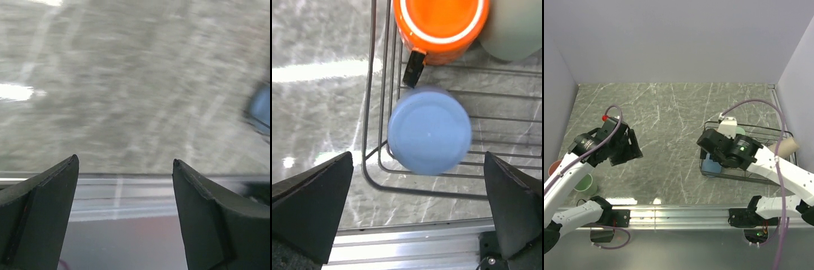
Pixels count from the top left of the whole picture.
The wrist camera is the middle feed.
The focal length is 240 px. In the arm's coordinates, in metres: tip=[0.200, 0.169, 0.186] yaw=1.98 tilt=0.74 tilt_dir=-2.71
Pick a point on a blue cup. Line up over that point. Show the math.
Blue cup: pixel (430, 130)
Going straight down, the gripper lands at: (419, 152)
Gap right in the image: about 0.008 m
Gap up in the image: about 0.016 m
Image right, in the arm's axes = (cos(yaw), sin(yaw)) = (cos(1.98), sin(1.98)) = (-0.398, 0.917)
Image up, in the arm's axes = (-sin(yaw), cos(yaw)) = (-0.917, -0.398)
Move = gap right * image right + gap up * image up = 0.008 * (-0.398, 0.917) + 0.016 * (-0.917, -0.398) = (-0.018, 0.001) m
New position = tip + move = (0.200, 0.169) + (-0.018, 0.001) = (0.182, 0.170) m
Length of the move = sqrt((-0.018)^2 + 0.001^2) = 0.018 m
Lined up to begin with (within 0.02 m)? 0.018 < 0.02, so yes
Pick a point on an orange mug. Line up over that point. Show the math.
Orange mug: pixel (440, 15)
Going straight down, the gripper lands at: (419, 152)
Gap right in the image: about 0.016 m
Gap up in the image: about 0.107 m
Image right, in the arm's axes = (cos(yaw), sin(yaw)) = (cos(1.98), sin(1.98)) = (-0.398, 0.917)
Image up, in the arm's axes = (-sin(yaw), cos(yaw)) = (-0.917, -0.398)
Move = gap right * image right + gap up * image up = 0.016 * (-0.398, 0.917) + 0.107 * (-0.917, -0.398) = (-0.104, -0.028) m
New position = tip + move = (0.200, 0.169) + (-0.104, -0.028) = (0.096, 0.141) m
Length of the move = sqrt((-0.104)^2 + (-0.028)^2) = 0.108 m
Lined up to begin with (within 0.02 m)? 0.108 >= 0.02, so no
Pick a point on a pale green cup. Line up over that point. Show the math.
Pale green cup: pixel (541, 19)
Going straight down, the gripper lands at: (419, 152)
Gap right in the image: about 0.090 m
Gap up in the image: about 0.096 m
Image right, in the arm's axes = (cos(yaw), sin(yaw)) = (cos(1.98), sin(1.98)) = (-0.398, 0.917)
Image up, in the arm's axes = (-sin(yaw), cos(yaw)) = (-0.917, -0.398)
Move = gap right * image right + gap up * image up = 0.090 * (-0.398, 0.917) + 0.096 * (-0.917, -0.398) = (-0.124, 0.044) m
New position = tip + move = (0.200, 0.169) + (-0.124, 0.044) = (0.076, 0.213) m
Length of the move = sqrt((-0.124)^2 + 0.044^2) = 0.132 m
Lined up to begin with (within 0.02 m)? 0.132 >= 0.02, so no
